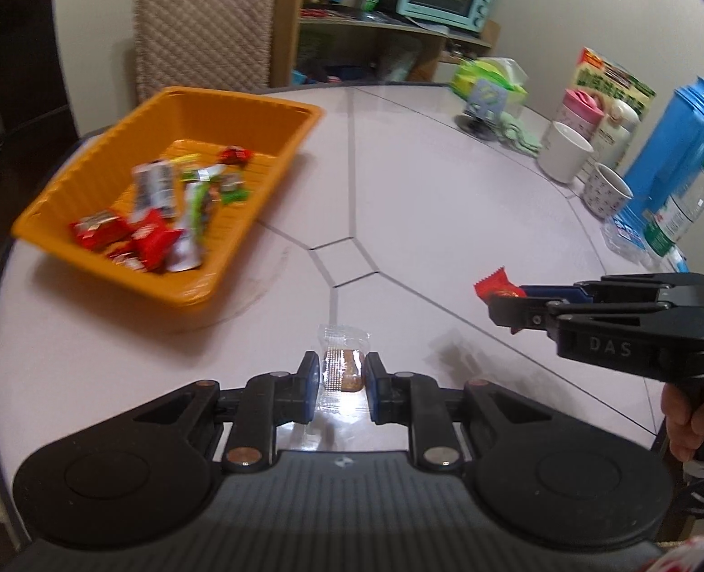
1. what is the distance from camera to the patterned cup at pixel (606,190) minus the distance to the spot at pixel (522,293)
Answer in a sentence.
The depth of the patterned cup at pixel (606,190) minus the depth of the spot at pixel (522,293) comes out to 0.219 m.
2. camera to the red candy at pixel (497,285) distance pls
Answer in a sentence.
From where the picture was taken, the red candy at pixel (497,285) is about 0.209 m away.
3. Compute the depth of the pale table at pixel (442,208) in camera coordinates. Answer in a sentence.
From where the picture was taken, the pale table at pixel (442,208) is about 0.377 m away.
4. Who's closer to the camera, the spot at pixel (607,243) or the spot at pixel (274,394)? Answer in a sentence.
Measured from the camera, the closer of the spot at pixel (607,243) and the spot at pixel (274,394) is the spot at pixel (274,394).
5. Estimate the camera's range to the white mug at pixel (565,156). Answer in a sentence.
The z-distance from the camera to the white mug at pixel (565,156) is 0.450 m.
